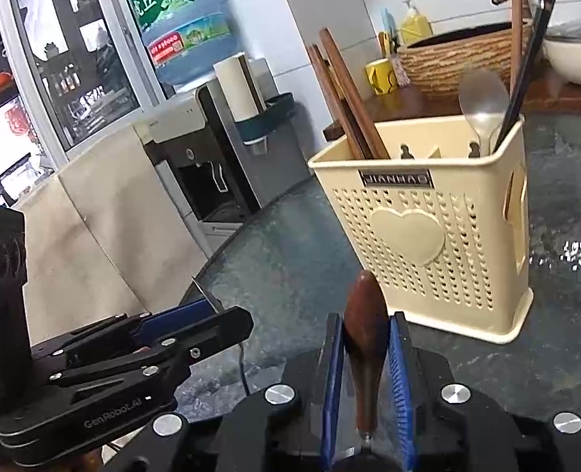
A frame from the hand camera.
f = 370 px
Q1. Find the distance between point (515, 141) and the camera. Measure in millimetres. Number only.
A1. 179

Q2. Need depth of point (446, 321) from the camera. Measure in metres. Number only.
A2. 0.272

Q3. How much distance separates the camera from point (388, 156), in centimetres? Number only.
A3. 29.0

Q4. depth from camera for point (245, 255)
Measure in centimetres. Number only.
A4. 55.0

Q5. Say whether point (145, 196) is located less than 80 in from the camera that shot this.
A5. Yes

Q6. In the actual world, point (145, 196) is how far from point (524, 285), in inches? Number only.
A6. 44.7

